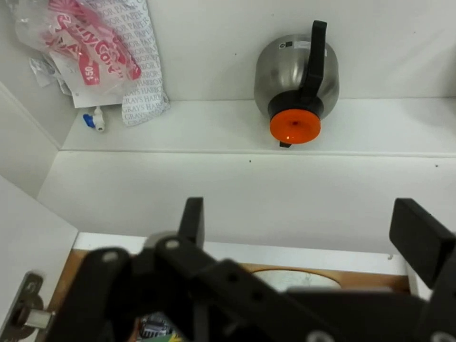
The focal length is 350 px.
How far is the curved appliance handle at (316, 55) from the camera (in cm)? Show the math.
True size ≈ 13.5 cm
Edge pixels: (308, 101), (323, 21)
Apparent size = √((323 − 308)² + (101 − 21)²) = 81 px
Distance = focal length × true size ÷ apparent size = 350 × 13.5 ÷ 81 = 58.3 cm
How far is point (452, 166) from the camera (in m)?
0.694
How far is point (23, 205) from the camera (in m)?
0.299
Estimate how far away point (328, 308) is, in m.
0.089
